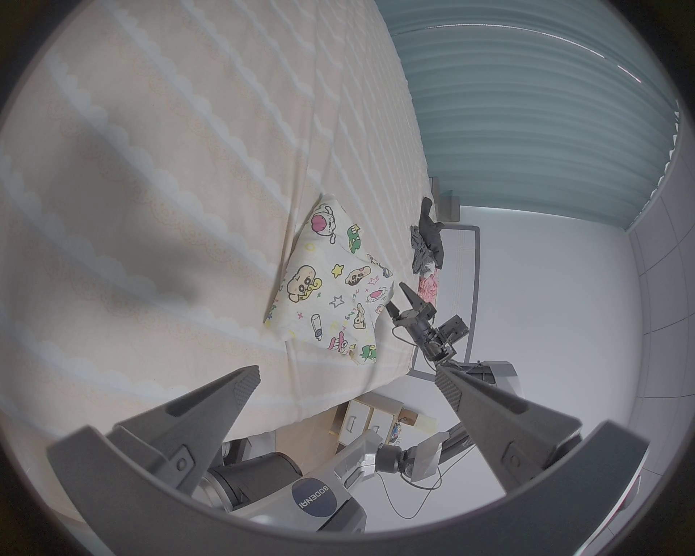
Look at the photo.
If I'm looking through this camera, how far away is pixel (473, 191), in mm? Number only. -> 1593
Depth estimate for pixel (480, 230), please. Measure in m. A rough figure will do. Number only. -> 1.59
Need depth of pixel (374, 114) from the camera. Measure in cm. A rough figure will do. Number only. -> 40
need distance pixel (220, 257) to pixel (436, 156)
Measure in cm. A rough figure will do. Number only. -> 185
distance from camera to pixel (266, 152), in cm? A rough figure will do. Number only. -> 18
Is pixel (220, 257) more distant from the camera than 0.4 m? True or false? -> False.
